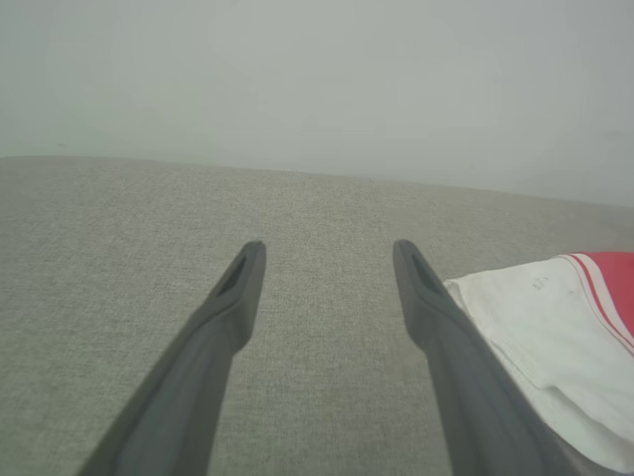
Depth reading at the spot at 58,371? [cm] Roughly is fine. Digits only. 16
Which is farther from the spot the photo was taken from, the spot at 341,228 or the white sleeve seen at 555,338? spot at 341,228
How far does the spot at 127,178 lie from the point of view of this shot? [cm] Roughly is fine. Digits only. 33
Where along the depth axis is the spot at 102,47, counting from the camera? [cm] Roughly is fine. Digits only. 43
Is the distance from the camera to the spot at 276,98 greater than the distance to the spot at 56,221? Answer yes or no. yes
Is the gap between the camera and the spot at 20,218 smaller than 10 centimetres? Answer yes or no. no
